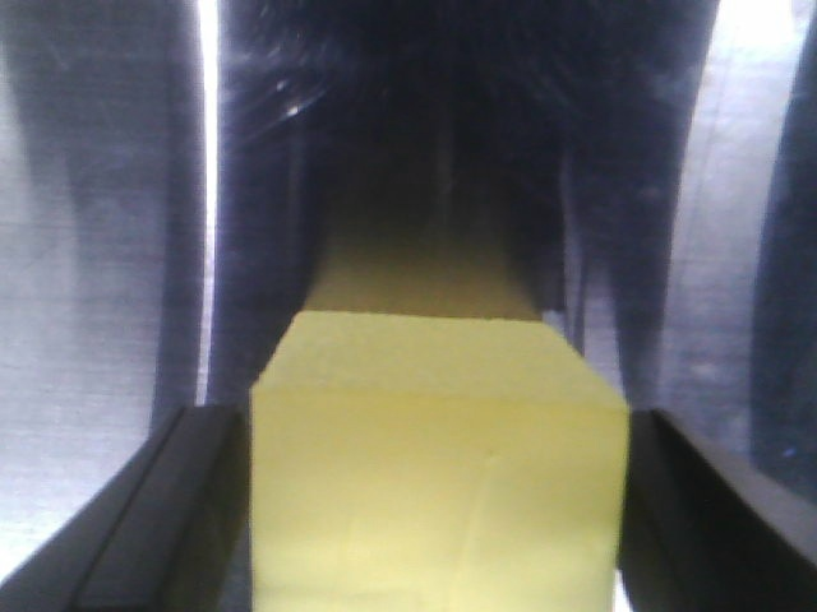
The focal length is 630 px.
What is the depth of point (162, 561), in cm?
6.9
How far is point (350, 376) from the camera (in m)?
0.098
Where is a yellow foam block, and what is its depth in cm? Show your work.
Location: (441, 458)
Opposite edges: (253, 462), (624, 462)
Apparent size = 624 - 253 = 371 px
Physical size: about 5.3 cm
Distance from the camera = focal length * physical size / apparent size = 630 * 5.3 / 371 = 9.0 cm
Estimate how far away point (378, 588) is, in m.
0.091
